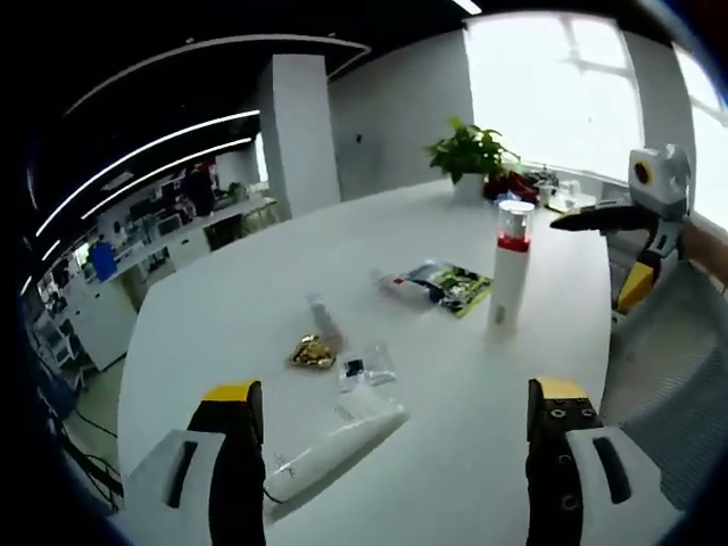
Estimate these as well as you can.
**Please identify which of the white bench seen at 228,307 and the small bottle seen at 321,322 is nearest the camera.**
small bottle

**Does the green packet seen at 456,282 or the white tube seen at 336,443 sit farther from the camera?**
green packet

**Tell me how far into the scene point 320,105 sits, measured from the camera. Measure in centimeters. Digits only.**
219.3

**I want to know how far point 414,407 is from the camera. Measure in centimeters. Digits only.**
21.8

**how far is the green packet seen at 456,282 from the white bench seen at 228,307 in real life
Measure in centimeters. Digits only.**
45.3

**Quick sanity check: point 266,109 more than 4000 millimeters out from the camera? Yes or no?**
No

